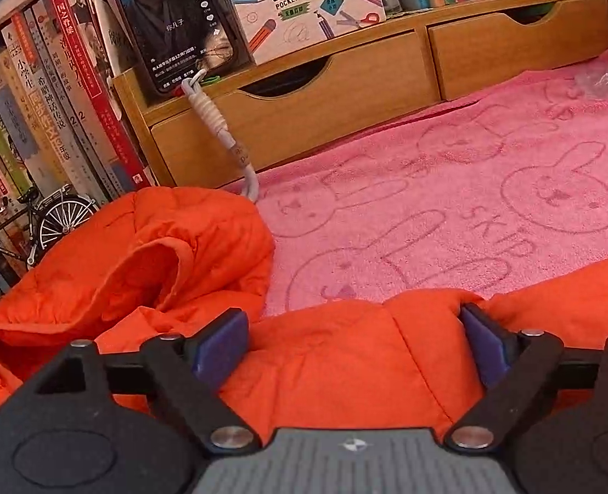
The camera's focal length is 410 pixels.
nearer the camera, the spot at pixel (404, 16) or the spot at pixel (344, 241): The spot at pixel (344, 241)
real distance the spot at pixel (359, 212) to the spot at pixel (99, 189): 24.9 centimetres
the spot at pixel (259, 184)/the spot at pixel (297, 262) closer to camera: The spot at pixel (297, 262)
